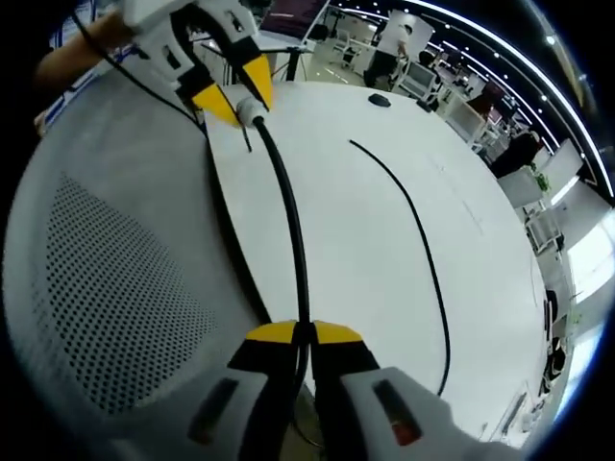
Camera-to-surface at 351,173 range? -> About 36.6 cm from the camera.
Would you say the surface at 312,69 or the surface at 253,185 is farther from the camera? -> It would be the surface at 312,69.
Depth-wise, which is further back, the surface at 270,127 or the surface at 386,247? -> I think the surface at 270,127.
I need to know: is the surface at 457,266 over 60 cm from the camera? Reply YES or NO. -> NO
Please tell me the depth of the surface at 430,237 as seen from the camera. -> Depth: 33.8 cm.
